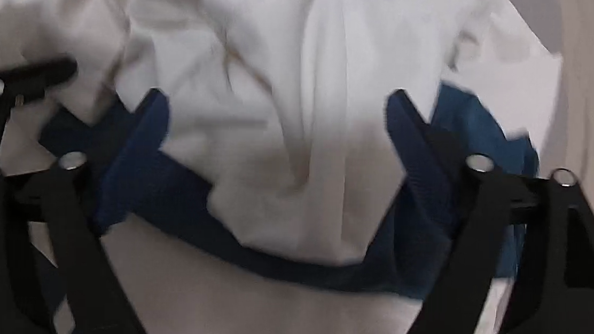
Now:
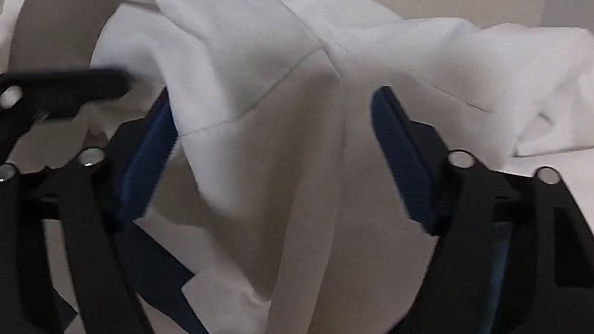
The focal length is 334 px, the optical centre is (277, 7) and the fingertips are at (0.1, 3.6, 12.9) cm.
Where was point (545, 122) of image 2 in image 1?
[472, 43]
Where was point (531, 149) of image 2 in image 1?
[467, 65]
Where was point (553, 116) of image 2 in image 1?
[476, 37]
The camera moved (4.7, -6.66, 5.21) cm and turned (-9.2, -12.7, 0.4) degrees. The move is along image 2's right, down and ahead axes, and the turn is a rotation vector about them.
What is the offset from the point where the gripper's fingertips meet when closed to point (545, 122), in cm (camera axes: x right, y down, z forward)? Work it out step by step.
Match in image 1: (472, 43)
Lens distortion: too large to triangulate
Depth ≈ 11.9 cm
Right of the camera ≈ 13.5 cm
Down from the camera ≈ 5.8 cm
From the fingertips = (right, down, depth) − fingertips = (13.5, 5.8, 11.9) − (0.1, 3.6, 12.9) = (13.4, 2.2, -1.0) cm
Would closing now pinch that exact spot? no
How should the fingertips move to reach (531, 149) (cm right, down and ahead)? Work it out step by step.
Match in image 1: (467, 65)
Lens distortion: too large to triangulate
Depth ≈ 11.6 cm
Right of the camera ≈ 12.4 cm
Down from the camera ≈ 7.0 cm
From the fingertips = (right, down, depth) − fingertips = (12.4, 7.0, 11.6) − (0.1, 3.6, 12.9) = (12.3, 3.4, -1.3) cm
Would closing now pinch that exact spot? no
